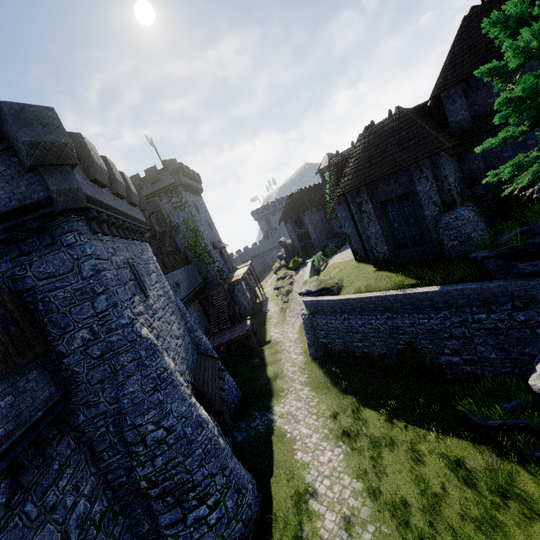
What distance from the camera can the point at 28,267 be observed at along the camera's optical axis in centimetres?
891

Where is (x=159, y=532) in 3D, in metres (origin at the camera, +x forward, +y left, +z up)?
(10.36, 4.26, -10.08)

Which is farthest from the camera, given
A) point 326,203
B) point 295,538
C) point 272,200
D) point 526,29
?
point 272,200

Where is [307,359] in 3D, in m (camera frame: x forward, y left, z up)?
(20.70, -2.88, -6.89)

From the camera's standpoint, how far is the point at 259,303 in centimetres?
4241

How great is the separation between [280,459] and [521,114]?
1708cm

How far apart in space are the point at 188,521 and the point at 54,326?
27.7 feet

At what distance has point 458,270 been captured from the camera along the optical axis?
13164mm

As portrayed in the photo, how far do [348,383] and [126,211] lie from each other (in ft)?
52.6

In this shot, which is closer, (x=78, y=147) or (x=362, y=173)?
(x=78, y=147)

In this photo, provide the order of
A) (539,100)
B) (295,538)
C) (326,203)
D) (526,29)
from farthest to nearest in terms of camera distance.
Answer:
1. (326,203)
2. (295,538)
3. (539,100)
4. (526,29)

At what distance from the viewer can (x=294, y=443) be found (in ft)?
46.3

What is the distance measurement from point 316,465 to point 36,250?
14.2 m

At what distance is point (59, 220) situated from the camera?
355 inches

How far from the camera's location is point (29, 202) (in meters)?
8.36

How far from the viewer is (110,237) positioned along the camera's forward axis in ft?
38.4

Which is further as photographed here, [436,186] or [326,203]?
[326,203]

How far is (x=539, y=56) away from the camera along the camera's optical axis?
26.5 feet

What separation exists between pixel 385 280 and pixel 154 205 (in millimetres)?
31120

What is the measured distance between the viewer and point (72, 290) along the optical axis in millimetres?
9234

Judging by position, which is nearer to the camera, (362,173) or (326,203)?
(362,173)

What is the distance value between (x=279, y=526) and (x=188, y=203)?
3312 cm

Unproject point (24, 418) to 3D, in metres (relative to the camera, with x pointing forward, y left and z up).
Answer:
(7.34, 6.69, -4.03)
